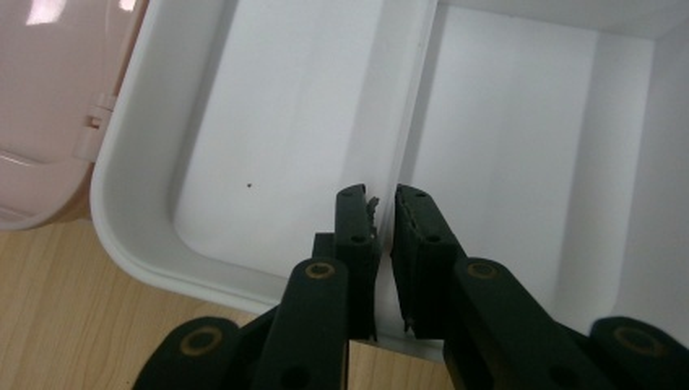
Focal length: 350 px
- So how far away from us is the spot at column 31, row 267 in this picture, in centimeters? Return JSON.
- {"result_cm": 22.5}
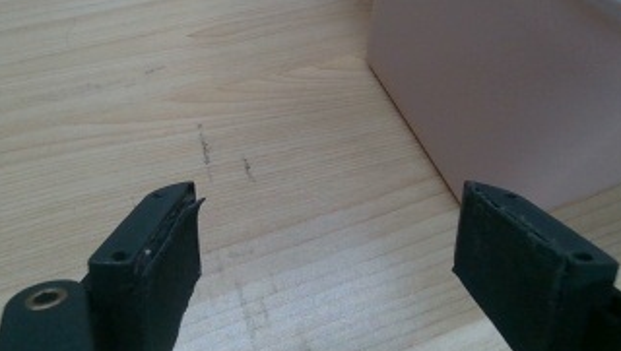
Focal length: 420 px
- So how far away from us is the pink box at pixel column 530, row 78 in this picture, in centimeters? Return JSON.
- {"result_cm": 16.5}
